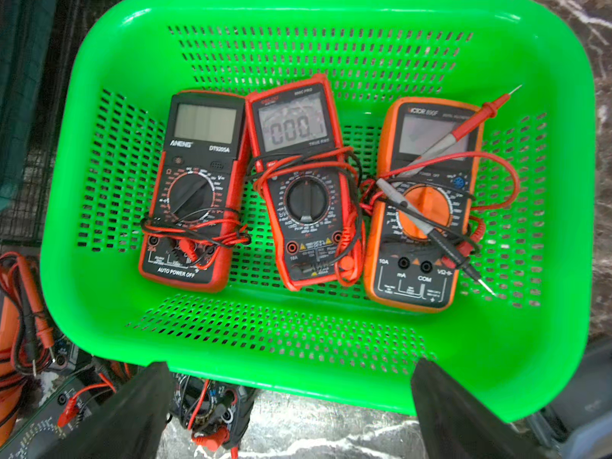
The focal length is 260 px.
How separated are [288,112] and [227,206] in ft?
0.320

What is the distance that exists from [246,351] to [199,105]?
220mm

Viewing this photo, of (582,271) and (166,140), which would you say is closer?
(582,271)

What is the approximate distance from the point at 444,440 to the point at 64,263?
256mm

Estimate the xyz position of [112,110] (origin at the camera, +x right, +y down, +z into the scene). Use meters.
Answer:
(-0.172, -0.098, 0.216)

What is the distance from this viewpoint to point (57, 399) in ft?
0.809

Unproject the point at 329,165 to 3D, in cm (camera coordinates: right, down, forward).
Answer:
(1.9, -4.9, 21.2)

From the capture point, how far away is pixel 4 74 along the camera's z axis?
180 mm

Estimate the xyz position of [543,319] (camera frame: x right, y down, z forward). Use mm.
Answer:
(152, 54, 176)

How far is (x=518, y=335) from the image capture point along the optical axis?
0.614 ft

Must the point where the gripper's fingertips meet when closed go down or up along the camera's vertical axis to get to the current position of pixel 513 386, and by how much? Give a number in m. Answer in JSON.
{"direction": "down", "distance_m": 0.041}

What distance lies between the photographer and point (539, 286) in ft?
0.596

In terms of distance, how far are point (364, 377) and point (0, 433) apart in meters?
0.371

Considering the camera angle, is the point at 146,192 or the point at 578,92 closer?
the point at 578,92

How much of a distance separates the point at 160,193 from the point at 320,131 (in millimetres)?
162

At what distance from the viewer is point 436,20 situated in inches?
7.56

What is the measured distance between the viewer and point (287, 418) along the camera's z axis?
262 millimetres

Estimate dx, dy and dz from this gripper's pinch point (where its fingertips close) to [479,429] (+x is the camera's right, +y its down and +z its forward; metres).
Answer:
(0.049, -0.004, -0.027)

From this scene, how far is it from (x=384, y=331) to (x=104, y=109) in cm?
30.6

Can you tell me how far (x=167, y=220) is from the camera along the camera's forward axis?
9.34 inches

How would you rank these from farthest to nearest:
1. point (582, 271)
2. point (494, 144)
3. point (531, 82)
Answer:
point (494, 144)
point (531, 82)
point (582, 271)

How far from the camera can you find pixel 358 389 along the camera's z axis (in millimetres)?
168

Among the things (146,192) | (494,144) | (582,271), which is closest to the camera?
(582,271)

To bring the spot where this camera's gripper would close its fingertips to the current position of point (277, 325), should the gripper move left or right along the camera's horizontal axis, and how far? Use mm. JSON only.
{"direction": "left", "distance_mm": 20}

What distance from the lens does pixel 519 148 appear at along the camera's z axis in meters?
0.208

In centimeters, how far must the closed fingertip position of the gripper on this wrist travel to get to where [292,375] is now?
8.5
